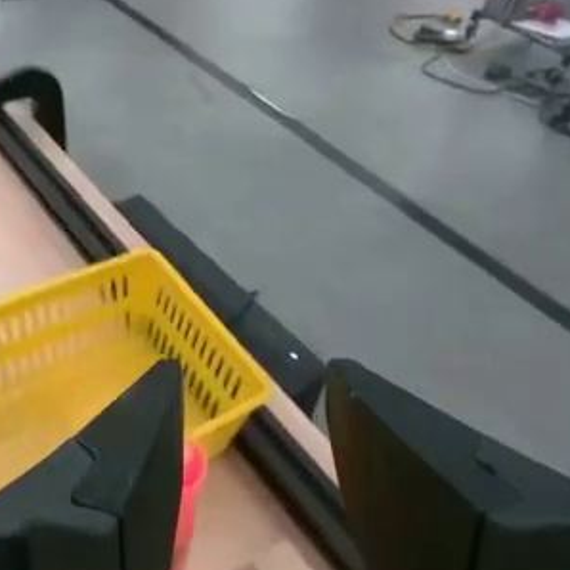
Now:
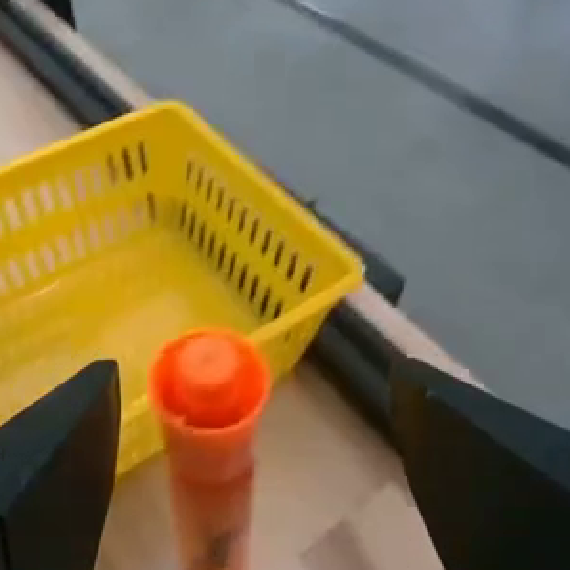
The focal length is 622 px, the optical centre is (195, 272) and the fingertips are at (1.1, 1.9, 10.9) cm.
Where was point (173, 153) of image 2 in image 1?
[147, 285]
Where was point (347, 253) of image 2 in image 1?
[264, 375]
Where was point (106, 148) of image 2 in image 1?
[99, 279]
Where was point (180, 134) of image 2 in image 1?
[154, 272]
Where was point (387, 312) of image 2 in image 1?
[296, 415]
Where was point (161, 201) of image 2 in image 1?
[135, 317]
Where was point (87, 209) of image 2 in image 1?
[82, 321]
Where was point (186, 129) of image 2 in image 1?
[159, 269]
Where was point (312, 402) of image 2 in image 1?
[236, 477]
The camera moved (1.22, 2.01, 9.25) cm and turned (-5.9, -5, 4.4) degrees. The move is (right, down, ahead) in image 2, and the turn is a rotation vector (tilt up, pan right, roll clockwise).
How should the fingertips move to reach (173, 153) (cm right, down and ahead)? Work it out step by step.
Same point in image 1: (147, 285)
Lens distortion: small
Corrected for the turn = (147, 285) rotated by (5.9, 5, -4.4) degrees = (200, 222)
Shift in y = 222 - 153 = 69 px
Pixels from centre = 222 - 272 = -50 px
Depth = (focal length * move down - pixels from centre * move ahead) / shift = (622 * 2.01 - (-50) * 9.25) / 69 = (1250.22 - (-462.5)) / 69 = 1712.72 / 69 = 24.8 cm
Right of the camera = (x - centre x) * depth / focal length = (173 - 195) * 24.8 / 622 = -0.9 cm
Down from the camera = (y - centre y) * depth / focal length = (153 - 272) * 24.8 / 622 = -4.7 cm
Offset = (right, down, depth) - fingertips = (-0.9, -4.7, 24.8) - (1.1, 1.9, 10.9) = (-2.0, -6.6, 13.9) cm
Would the fingertips close on that exact spot? no
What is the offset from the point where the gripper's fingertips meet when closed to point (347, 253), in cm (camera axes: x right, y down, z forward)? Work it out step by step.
Same point in image 1: (264, 375)
Lens distortion: small
Corrected for the turn = (264, 375) rotated by (5.9, 5, -4.4) degrees = (324, 303)
Shift in y = 303 - 253 = 50 px
Pixels from centre = 303 - 272 = 31 px
Depth = (focal length * move down - pixels from centre * move ahead) / shift = (622 * 2.01 - 31 * 9.25) / 50 = (1250.22 - 286.75) / 50 = 963.47 / 50 = 19.3 cm
Right of the camera = (x - centre x) * depth / focal length = (347 - 195) * 19.3 / 622 = 4.7 cm
Down from the camera = (y - centre y) * depth / focal length = (253 - 272) * 19.3 / 622 = -0.6 cm
Offset = (right, down, depth) - fingertips = (4.7, -0.6, 19.3) - (1.1, 1.9, 10.9) = (3.6, -2.5, 8.4) cm
Would the fingertips close on that exact spot? no
